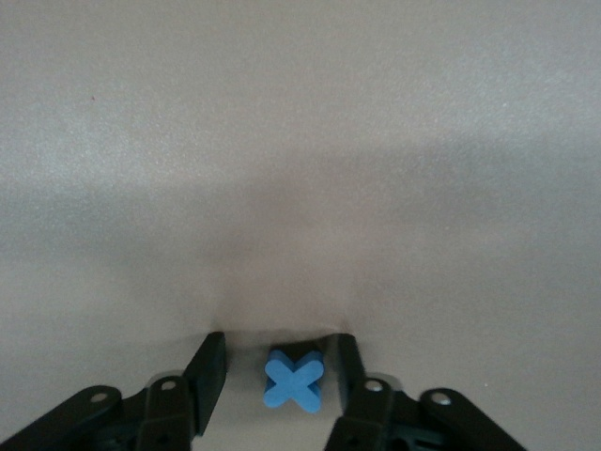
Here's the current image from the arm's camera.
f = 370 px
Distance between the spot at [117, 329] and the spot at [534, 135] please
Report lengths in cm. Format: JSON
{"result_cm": 19}
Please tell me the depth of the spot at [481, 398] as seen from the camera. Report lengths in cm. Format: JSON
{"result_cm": 16}
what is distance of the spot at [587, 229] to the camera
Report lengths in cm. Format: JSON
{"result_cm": 15}
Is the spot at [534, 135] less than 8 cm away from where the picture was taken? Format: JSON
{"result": false}
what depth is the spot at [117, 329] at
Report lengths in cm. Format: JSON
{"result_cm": 15}
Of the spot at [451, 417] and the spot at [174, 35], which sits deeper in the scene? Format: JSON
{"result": "spot at [174, 35]"}
